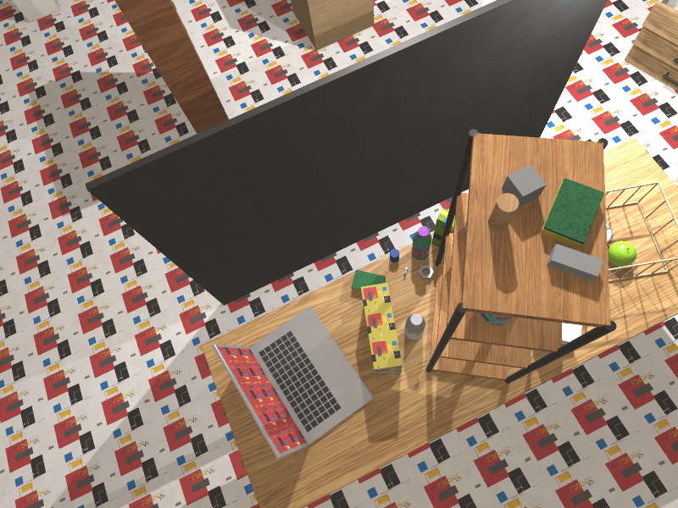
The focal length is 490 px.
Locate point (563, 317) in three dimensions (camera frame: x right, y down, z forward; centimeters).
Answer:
(33.3, 9.5, 72.9)

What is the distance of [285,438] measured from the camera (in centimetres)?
122.2

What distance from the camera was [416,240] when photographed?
1382 mm

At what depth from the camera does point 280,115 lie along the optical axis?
1.246 m

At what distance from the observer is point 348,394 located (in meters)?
1.356

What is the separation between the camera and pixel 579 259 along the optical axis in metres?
0.735

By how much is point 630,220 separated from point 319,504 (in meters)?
1.443

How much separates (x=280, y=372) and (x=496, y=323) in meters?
0.687

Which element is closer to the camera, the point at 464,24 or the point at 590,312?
the point at 590,312

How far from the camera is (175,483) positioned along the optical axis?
6.230 ft

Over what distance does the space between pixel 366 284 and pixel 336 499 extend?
0.913 meters

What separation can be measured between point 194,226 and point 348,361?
2.045ft

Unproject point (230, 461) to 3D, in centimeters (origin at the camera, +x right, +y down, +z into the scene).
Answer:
(-42.0, 81.0, 190.9)

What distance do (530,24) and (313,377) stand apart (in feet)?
3.819

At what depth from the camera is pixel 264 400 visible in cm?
126.9

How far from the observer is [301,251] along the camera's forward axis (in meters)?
2.017

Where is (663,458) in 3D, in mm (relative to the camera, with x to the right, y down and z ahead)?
(1173, 740, 1774)

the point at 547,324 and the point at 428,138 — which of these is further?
the point at 428,138

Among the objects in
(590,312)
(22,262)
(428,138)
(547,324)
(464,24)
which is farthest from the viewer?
(22,262)

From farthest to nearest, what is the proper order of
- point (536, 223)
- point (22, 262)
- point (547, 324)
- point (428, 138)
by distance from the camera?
point (22, 262) > point (428, 138) > point (547, 324) > point (536, 223)

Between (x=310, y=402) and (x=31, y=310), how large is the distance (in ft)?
5.185

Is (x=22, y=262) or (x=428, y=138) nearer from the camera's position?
(x=428, y=138)

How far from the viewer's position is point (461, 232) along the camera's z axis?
1.026 metres
